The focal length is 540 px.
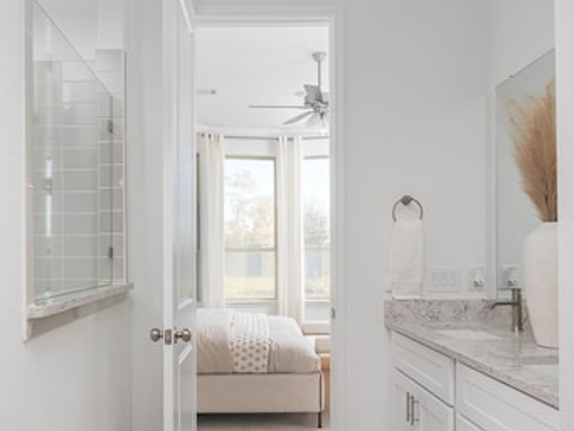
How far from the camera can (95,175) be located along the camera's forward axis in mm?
2087

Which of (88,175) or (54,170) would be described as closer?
(54,170)

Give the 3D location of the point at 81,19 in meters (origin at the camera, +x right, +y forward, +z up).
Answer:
(-0.81, 2.13, 0.76)

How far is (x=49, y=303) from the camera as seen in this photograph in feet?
4.57

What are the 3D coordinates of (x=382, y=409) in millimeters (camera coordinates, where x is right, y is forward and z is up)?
(480, 2695, -986)

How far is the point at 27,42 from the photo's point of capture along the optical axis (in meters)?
1.33

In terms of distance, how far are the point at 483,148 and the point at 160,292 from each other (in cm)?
180

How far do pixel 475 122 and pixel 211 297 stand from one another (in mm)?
4486

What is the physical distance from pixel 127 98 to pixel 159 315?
3.52ft

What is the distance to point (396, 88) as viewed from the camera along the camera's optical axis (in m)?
2.88

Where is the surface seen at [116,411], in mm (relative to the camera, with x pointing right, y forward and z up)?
(-750, 2257, -864)

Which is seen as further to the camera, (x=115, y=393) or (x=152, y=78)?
(x=152, y=78)

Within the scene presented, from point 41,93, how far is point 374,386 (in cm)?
205

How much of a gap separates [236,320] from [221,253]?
258cm

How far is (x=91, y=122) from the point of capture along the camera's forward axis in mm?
2042

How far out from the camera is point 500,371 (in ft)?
5.06

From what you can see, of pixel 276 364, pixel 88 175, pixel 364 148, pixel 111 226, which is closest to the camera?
pixel 88 175

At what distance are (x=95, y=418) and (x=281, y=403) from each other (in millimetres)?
2063

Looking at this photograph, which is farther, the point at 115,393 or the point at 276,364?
the point at 276,364

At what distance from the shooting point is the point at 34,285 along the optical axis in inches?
51.7

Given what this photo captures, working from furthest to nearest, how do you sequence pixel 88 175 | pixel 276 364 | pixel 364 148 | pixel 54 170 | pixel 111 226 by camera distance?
pixel 276 364 > pixel 364 148 > pixel 111 226 > pixel 88 175 > pixel 54 170

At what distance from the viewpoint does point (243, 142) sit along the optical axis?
278 inches

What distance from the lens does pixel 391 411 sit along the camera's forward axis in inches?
105
